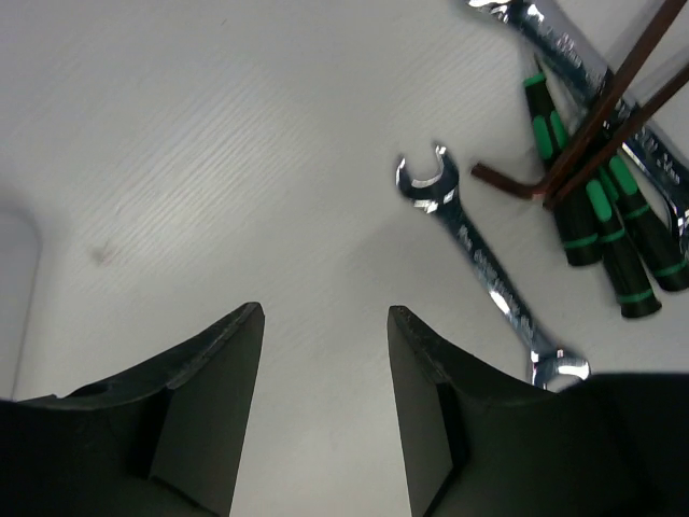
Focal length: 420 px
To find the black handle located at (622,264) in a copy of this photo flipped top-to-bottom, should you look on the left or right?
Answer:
Right
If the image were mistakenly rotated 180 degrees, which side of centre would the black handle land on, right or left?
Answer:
Left
